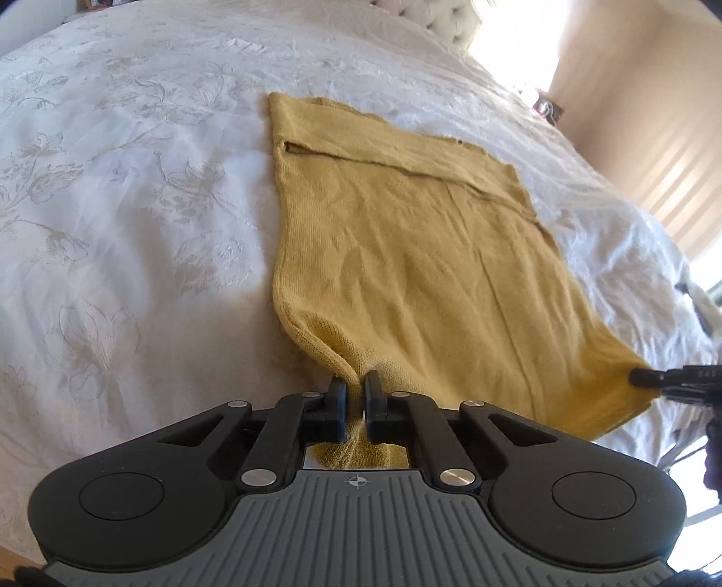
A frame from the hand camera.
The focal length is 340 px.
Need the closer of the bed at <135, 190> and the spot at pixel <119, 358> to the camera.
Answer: The spot at pixel <119, 358> is nearer.
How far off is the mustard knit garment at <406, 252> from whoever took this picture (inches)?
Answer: Depth: 11.0 inches.
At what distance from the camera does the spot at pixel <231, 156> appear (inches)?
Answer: Approximately 10.9 inches.
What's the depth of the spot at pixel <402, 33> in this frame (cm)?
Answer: Somewhere near 103.1 centimetres.
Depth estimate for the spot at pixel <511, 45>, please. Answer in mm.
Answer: It's roughly 1309 millimetres from the lens.
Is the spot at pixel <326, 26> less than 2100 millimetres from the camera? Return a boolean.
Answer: true
